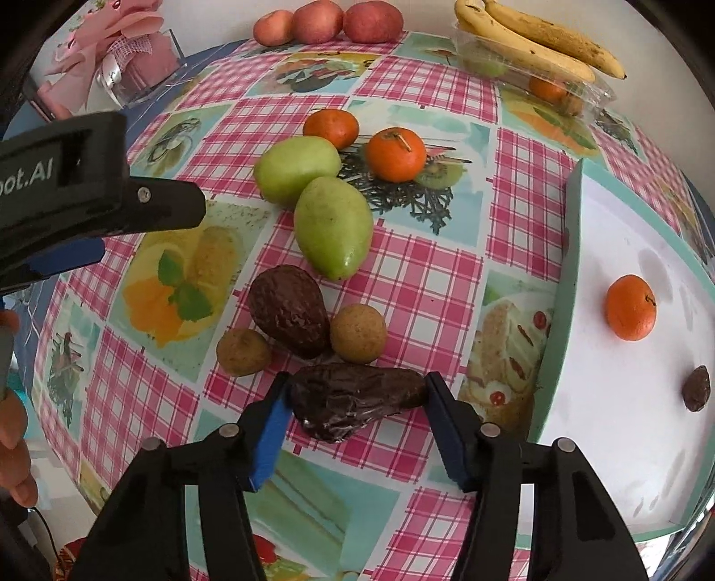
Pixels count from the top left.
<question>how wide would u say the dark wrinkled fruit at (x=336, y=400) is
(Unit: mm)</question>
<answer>Approximately 26 mm</answer>
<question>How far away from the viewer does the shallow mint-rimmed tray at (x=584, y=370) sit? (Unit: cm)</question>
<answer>Approximately 11.3 cm</answer>
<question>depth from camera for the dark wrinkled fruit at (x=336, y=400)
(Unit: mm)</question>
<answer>Approximately 99 mm</answer>
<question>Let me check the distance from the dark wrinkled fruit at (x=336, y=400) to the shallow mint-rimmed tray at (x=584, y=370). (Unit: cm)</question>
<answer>Approximately 13.9 cm</answer>
